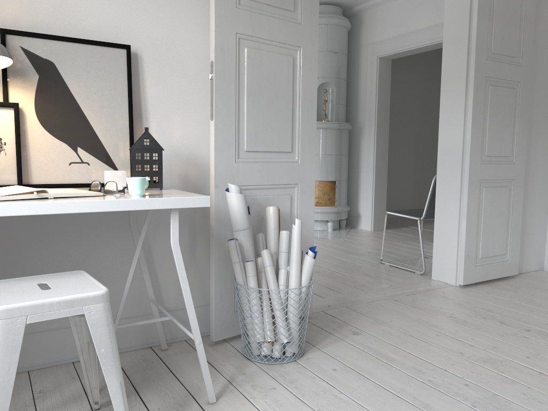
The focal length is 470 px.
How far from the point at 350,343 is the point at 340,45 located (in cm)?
430

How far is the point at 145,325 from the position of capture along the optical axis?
2.27 m

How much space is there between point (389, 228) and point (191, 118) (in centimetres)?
446

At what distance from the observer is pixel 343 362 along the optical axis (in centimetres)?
214

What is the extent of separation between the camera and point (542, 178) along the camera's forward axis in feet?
12.8

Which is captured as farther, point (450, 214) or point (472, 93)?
point (450, 214)

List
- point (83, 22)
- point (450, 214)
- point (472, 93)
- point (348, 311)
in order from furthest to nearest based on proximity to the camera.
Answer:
point (450, 214), point (472, 93), point (348, 311), point (83, 22)

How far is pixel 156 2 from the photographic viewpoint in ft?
7.07

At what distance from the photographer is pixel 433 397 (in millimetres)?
1832

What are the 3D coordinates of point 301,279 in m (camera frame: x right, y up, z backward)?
(0.13, -0.35, -2.24)

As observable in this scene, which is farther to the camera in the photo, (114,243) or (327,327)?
(327,327)

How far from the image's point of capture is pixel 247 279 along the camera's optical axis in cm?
214

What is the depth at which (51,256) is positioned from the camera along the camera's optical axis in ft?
6.65

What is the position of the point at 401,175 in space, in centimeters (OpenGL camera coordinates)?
(195, 44, -727)

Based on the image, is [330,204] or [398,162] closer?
[330,204]

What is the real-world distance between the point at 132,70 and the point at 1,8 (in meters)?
0.53

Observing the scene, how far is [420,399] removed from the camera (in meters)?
1.81

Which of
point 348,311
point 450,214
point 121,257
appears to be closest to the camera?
point 121,257

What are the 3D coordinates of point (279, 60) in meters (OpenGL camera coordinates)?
(0.03, 0.72, -2.40)

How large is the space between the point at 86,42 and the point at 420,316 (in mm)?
2256

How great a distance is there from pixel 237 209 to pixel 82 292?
3.09 ft

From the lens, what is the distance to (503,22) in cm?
334

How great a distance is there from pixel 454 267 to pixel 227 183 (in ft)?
6.61
